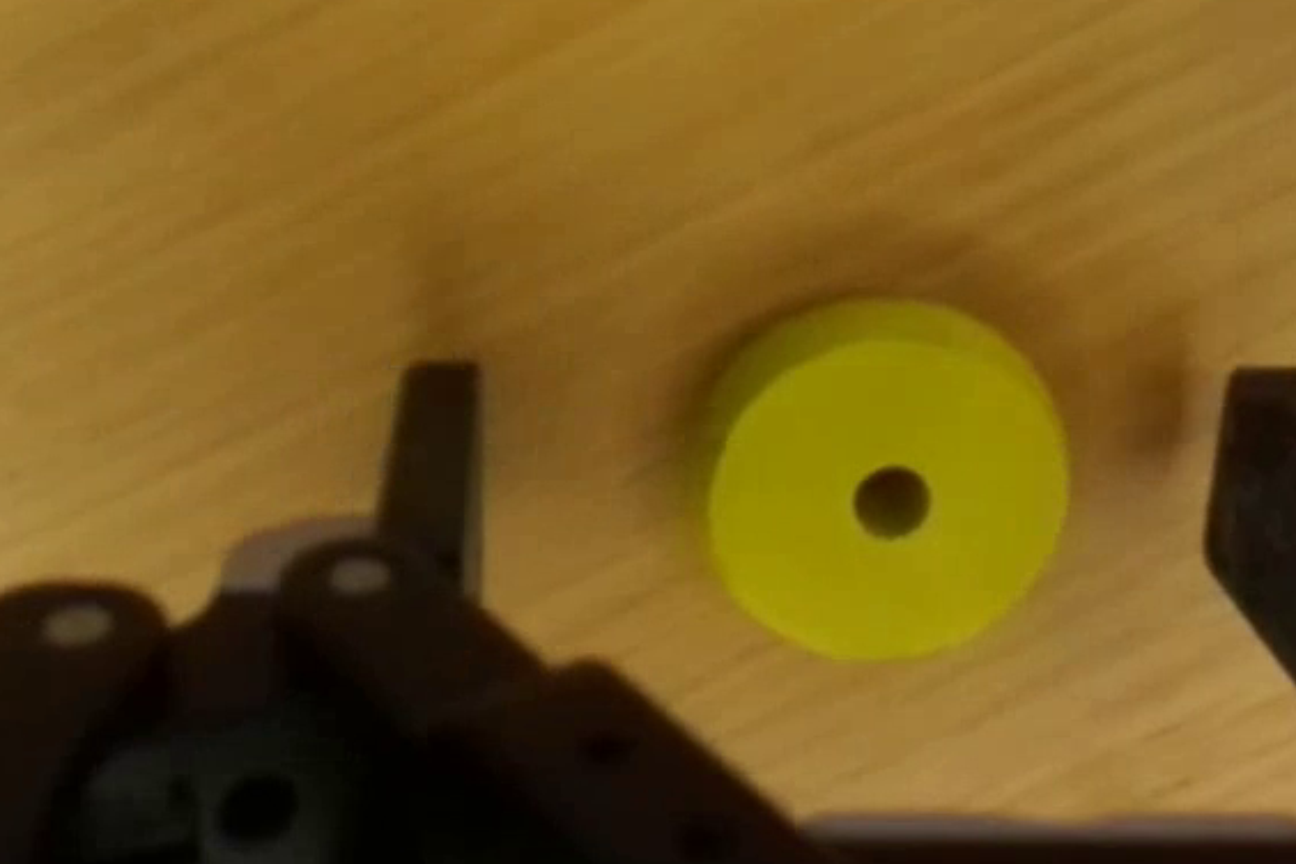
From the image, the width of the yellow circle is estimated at 35 mm.
